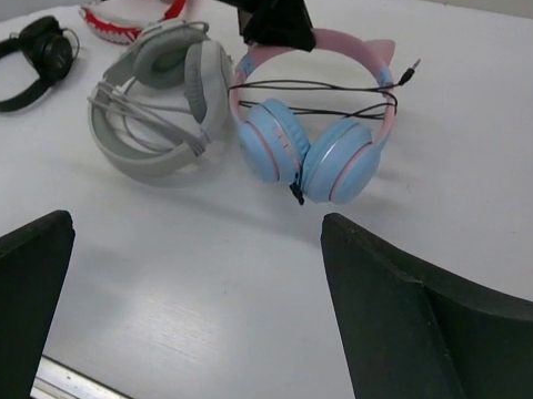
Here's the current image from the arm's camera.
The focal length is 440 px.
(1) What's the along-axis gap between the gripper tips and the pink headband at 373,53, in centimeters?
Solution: 31.8 cm along the approach axis.
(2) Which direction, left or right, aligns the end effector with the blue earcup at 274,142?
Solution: Right, I think.
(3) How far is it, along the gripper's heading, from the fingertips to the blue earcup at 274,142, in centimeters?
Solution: I'd say 20.5 cm.
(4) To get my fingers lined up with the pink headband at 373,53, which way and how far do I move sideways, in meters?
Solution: Around 0.180 m to the right.
